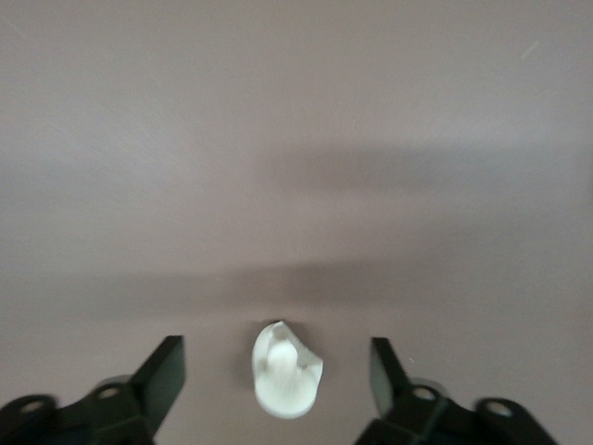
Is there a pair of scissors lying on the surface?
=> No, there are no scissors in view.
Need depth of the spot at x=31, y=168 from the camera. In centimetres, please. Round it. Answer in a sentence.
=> That's 22 centimetres.
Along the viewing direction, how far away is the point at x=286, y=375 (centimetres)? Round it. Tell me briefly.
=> Roughly 24 centimetres.
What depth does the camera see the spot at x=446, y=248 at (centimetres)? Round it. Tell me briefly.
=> Somewhere near 26 centimetres.
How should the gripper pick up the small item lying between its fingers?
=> Close gently on both sides.
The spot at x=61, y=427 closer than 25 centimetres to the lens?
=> yes
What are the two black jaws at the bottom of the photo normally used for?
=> They are normally used for gripping and picking up objects.
